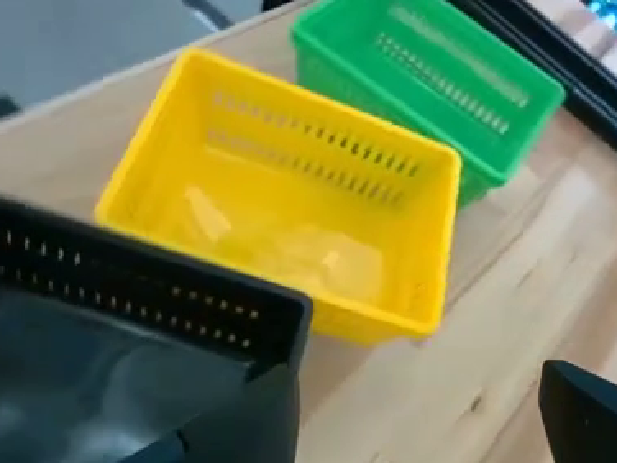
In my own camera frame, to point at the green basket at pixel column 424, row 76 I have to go up.
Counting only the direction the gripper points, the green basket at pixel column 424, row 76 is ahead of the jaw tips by 0.321 metres.
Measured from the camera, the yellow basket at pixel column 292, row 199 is 0.321 metres away.
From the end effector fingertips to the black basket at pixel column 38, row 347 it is 0.203 metres.
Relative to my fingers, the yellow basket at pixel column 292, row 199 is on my left.
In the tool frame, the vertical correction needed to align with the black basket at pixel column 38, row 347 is 0.048 metres down.
